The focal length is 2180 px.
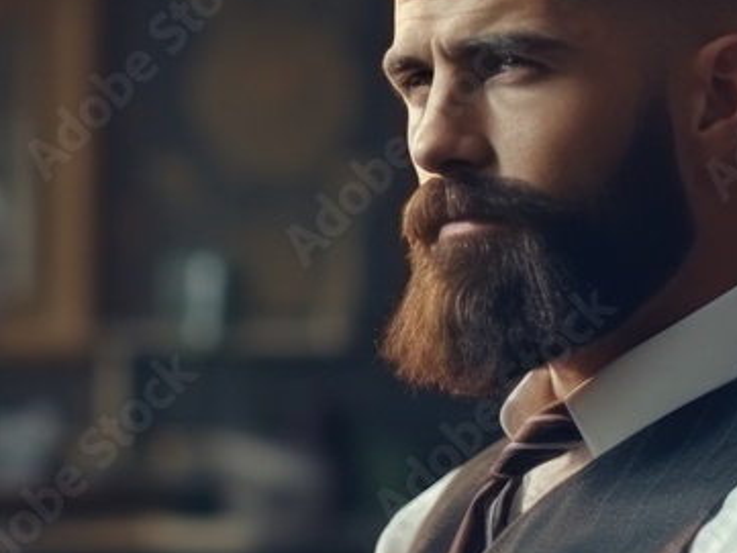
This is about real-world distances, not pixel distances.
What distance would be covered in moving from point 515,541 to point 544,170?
247mm

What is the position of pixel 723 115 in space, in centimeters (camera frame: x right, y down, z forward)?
(24, -11, 150)

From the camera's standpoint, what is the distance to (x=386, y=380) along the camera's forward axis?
19.9 ft

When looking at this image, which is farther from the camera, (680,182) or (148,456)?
(148,456)

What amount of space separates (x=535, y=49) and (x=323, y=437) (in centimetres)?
441

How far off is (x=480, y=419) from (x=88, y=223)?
1.25 meters

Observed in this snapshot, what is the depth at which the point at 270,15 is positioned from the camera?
242 inches

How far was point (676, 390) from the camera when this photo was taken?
145cm

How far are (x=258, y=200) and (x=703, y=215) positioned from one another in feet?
15.3

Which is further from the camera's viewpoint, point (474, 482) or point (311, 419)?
point (311, 419)

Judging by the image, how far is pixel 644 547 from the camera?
4.43 ft

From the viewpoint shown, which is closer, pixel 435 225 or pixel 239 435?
pixel 435 225

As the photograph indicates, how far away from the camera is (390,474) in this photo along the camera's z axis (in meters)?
5.97

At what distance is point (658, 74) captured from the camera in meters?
1.47

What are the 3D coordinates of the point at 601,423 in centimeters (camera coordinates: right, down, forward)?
(16, 10, 147)

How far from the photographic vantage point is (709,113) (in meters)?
1.50

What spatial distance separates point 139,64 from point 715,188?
4.72 metres

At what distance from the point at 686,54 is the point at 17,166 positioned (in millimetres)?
4740

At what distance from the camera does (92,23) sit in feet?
19.9

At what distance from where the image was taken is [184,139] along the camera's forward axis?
6123 millimetres

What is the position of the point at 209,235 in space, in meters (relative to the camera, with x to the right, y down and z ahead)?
(-0.45, -0.11, 6.10)
